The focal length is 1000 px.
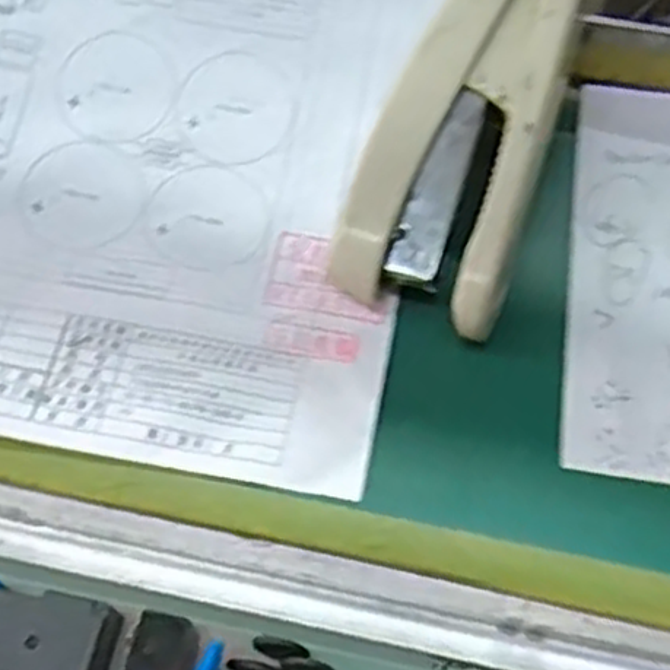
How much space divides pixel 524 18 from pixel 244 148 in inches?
3.88

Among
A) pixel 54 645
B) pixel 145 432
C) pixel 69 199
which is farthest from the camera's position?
pixel 69 199

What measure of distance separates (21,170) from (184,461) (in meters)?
0.116

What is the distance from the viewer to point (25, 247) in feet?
1.025

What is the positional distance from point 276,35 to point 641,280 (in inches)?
5.62

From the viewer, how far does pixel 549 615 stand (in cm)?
26.1

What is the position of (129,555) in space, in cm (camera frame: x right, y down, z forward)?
(-5.6, 6.0, 27.6)

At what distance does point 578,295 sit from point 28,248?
0.172m

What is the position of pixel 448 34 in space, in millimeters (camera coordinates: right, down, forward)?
(34, -89, 292)

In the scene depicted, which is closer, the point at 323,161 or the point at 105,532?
the point at 105,532

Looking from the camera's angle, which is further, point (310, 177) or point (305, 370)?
point (310, 177)

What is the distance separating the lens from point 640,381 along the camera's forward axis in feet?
0.960

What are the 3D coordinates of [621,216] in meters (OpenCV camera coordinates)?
(0.092, -0.038, 0.319)

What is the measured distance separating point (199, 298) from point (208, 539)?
74 millimetres

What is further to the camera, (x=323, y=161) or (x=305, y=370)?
(x=323, y=161)

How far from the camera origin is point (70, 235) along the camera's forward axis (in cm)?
31.4

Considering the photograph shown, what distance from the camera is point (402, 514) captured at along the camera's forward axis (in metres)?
0.275

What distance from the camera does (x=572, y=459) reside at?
28.2 centimetres

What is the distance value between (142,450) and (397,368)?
0.077 meters

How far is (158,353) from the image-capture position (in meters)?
0.294

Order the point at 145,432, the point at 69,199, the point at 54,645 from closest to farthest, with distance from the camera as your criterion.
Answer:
the point at 54,645 → the point at 145,432 → the point at 69,199

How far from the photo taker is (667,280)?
30.7cm

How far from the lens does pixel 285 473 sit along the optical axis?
27.6 centimetres
